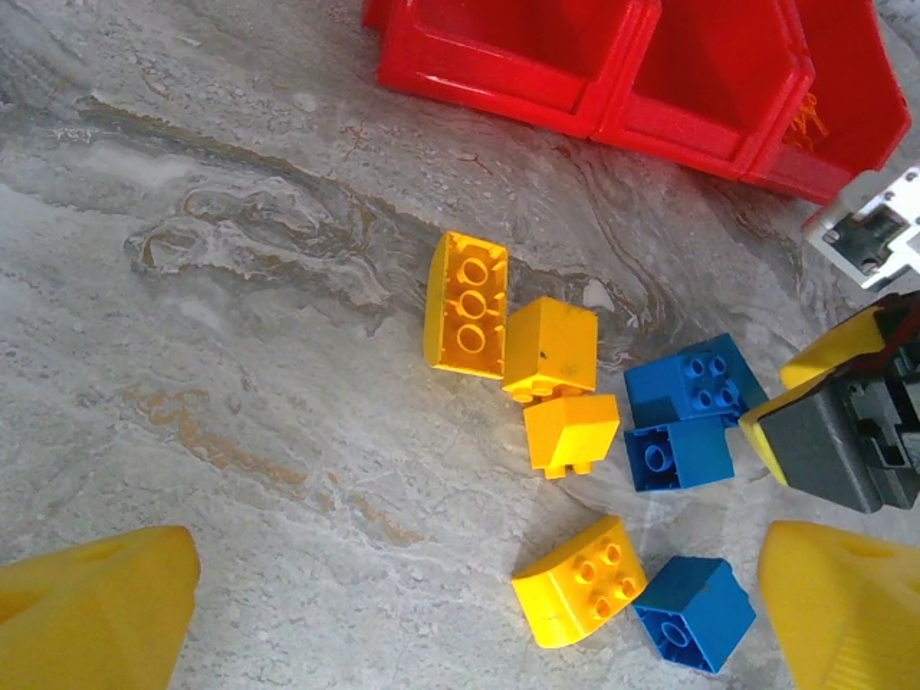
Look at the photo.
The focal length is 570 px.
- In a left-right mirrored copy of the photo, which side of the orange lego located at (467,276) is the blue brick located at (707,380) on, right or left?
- Left
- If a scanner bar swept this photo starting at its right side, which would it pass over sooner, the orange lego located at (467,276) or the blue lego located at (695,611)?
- The blue lego
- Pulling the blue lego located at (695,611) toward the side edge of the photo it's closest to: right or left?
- Right
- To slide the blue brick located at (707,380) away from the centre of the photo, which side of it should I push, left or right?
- Left
